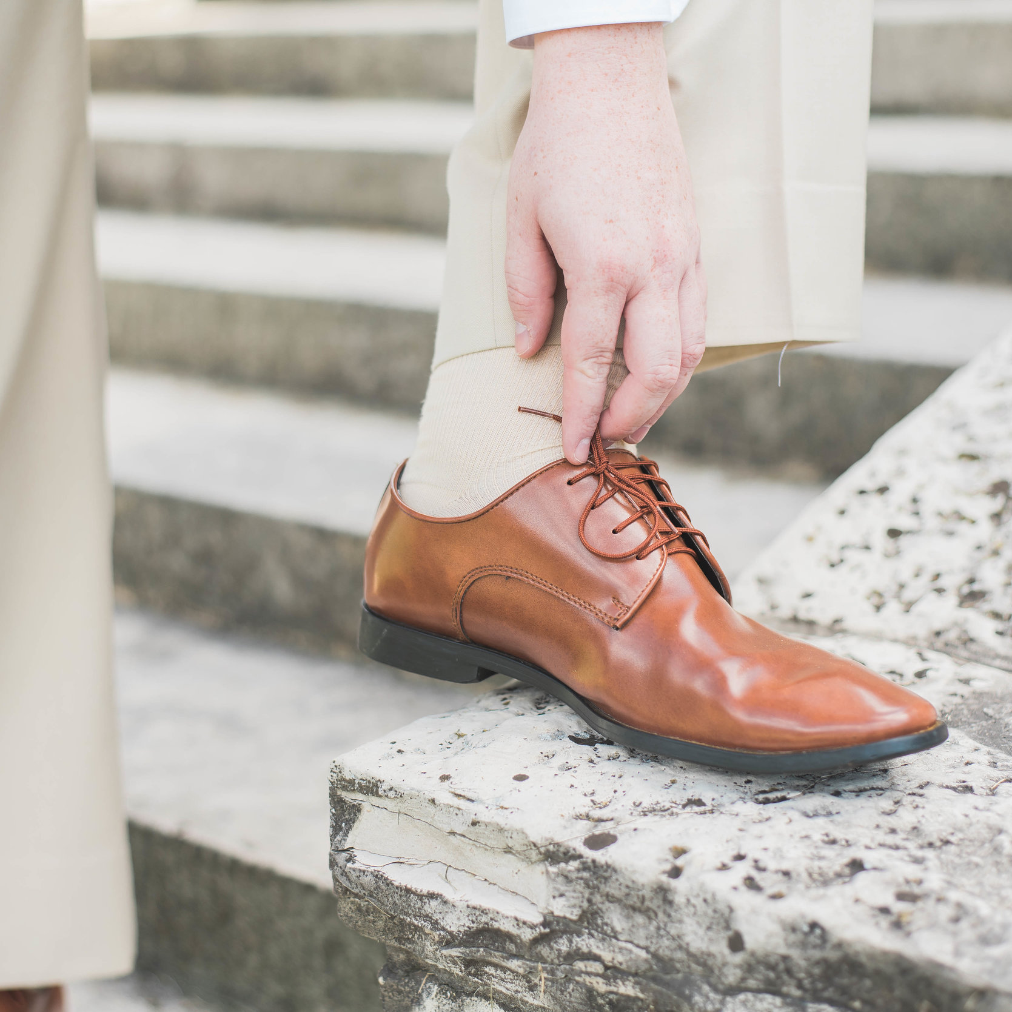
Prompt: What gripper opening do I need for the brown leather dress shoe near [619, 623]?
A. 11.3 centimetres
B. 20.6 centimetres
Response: A

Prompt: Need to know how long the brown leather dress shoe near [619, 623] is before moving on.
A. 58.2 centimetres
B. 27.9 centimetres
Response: B

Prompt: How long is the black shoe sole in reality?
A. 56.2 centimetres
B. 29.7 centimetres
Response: B

